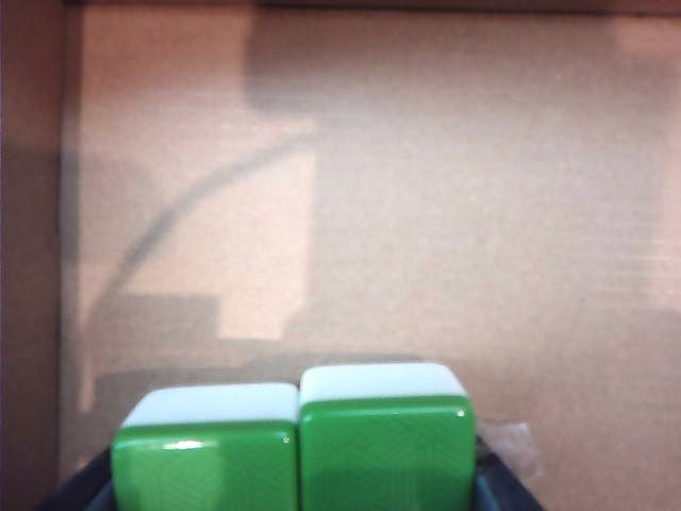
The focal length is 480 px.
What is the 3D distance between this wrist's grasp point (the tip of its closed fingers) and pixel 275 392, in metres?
0.013

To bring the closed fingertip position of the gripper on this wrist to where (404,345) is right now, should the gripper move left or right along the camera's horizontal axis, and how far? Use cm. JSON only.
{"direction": "right", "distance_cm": 2.2}

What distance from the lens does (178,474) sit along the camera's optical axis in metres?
0.082

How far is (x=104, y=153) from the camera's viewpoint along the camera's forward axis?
0.370ft

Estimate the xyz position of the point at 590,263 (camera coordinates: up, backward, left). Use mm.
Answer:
(-2, -111, -55)

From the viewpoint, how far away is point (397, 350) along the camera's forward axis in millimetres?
113

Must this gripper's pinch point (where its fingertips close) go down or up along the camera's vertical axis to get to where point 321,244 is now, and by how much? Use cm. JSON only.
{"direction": "up", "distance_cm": 4.1}

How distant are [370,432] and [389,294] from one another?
3.6 centimetres

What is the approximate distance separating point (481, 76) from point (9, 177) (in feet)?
0.334

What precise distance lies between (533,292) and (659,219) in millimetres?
32

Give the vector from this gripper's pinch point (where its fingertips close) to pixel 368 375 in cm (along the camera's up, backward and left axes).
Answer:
(1.4, -0.1, -1.3)

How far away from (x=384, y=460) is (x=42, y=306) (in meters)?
0.081

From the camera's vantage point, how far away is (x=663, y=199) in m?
0.110

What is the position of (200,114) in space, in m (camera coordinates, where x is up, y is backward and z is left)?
(0.033, -0.112, 0.034)

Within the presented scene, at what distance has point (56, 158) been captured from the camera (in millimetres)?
111

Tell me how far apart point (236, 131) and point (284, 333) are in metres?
0.048

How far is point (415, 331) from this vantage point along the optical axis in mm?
112

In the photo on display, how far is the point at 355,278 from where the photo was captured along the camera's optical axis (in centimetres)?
11.2

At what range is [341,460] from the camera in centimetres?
8.4

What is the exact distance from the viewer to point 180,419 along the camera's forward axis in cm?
8.5

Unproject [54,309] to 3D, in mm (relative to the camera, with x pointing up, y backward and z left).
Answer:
(-12, -111, 67)

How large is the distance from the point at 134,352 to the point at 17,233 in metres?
0.036
